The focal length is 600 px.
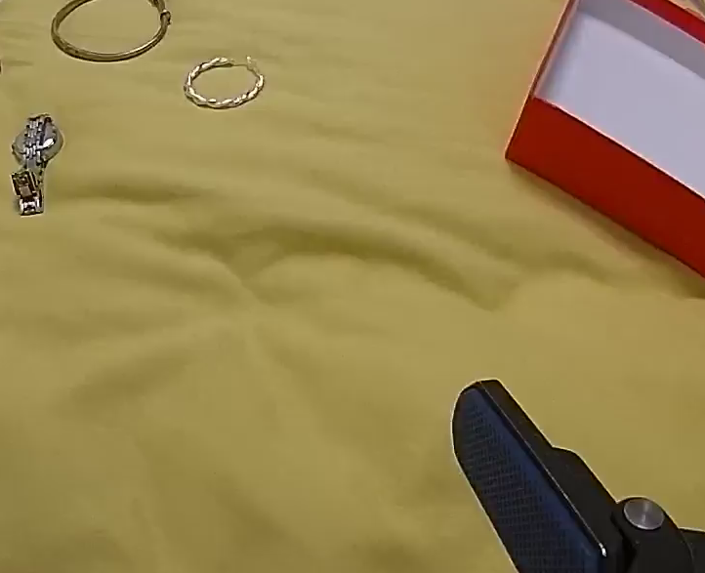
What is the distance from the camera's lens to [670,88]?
35.3 centimetres

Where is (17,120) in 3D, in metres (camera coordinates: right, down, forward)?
(-0.156, -0.077, 0.243)

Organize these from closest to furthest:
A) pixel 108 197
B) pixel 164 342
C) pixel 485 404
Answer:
pixel 485 404, pixel 164 342, pixel 108 197

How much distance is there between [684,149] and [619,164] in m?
0.109

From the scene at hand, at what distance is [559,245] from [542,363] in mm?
63

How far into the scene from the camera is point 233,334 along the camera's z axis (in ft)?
0.662

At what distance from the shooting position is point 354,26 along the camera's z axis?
0.315m

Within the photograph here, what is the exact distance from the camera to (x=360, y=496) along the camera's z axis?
0.572 feet

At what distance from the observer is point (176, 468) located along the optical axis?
17.1 cm

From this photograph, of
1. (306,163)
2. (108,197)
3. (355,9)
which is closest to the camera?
(108,197)

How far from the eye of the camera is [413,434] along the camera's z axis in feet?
0.622

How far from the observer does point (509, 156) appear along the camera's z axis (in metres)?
0.279

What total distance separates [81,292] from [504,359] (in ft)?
0.504

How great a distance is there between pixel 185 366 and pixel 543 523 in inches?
5.39

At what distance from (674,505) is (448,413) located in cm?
9.7

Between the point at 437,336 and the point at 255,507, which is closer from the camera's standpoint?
the point at 255,507

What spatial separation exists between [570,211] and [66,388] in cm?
22.5

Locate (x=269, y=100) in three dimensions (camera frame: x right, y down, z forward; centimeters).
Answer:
(-3.8, -8.7, 27.1)

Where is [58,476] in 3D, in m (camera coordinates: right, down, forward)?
(-0.085, 0.061, 0.161)

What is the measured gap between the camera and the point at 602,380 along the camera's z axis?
0.214 m

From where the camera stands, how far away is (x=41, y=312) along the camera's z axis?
192 millimetres

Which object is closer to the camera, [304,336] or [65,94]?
[304,336]

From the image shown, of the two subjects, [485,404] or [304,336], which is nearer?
[485,404]
